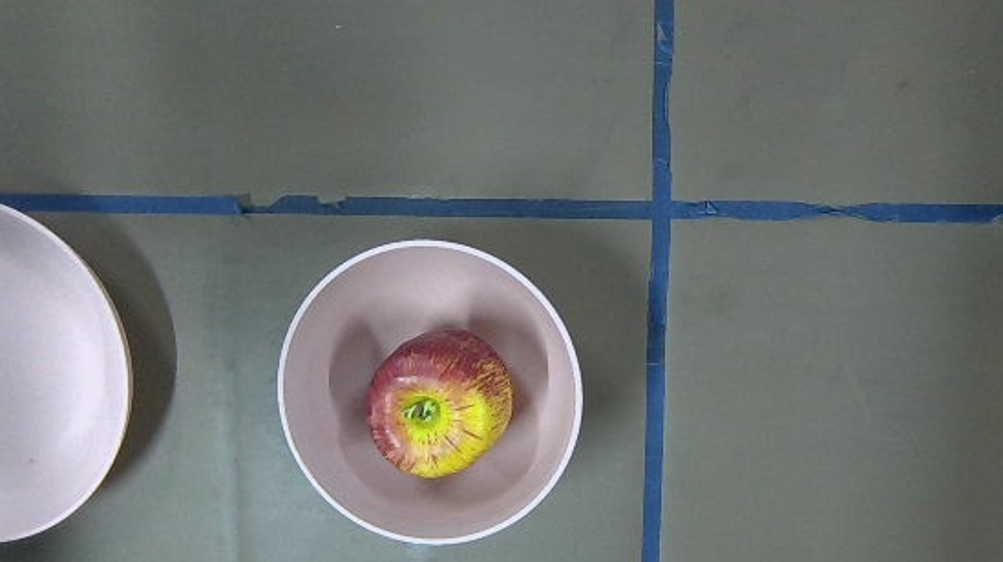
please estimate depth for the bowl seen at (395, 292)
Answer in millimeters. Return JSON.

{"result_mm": 460}

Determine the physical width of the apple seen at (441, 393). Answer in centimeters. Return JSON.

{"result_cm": 7.3}

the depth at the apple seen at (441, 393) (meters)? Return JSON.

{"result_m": 0.400}

